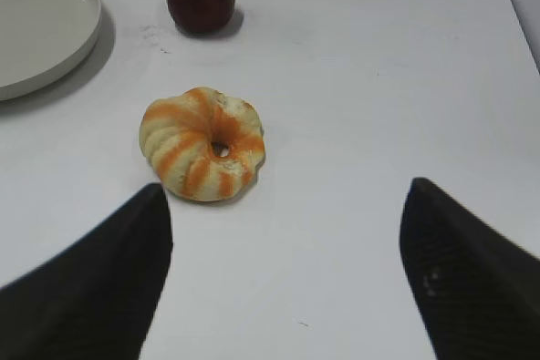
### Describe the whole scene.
A ring-shaped, pastry-like item with cream and orange stripes sits on a white surface. Part of a pale round dish shows in the upper left, and a dark reddish object is cut off by the top edge. Two dark, blurry shapes, likely the gripper's fingers, reach in from the lower corners.

### Would the gripper have to move left or right to meet the croissant at (202, 156)?
left

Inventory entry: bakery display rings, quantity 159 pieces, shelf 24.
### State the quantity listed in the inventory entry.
The listed quantity is 159 pieces.

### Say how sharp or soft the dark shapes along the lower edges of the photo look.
They look soft and out of focus.

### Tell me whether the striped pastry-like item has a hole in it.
Yes, it has a hole.

